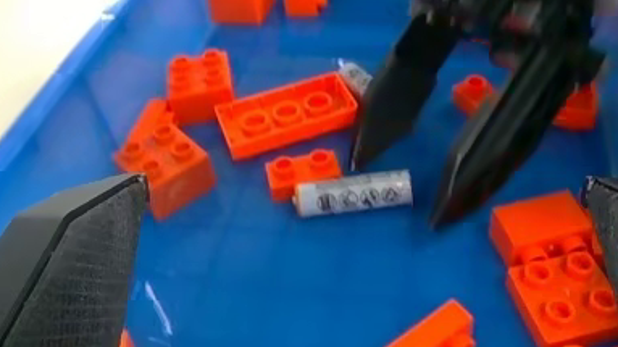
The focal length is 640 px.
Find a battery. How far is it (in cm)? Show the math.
Position in the image: (350, 194)
Endpoints: (293, 201), (410, 186)
Size in the image = sqrt((410 - 293)**2 + (201 - 186)**2) = 118 px
Actual size ~ 4.5 cm
Distance from the camera = focal length * actual size / size in the image = 640 * 4.5 / 118 = 24.4 cm
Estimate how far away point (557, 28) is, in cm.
22.1
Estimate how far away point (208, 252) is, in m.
0.246
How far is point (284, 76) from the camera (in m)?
0.325
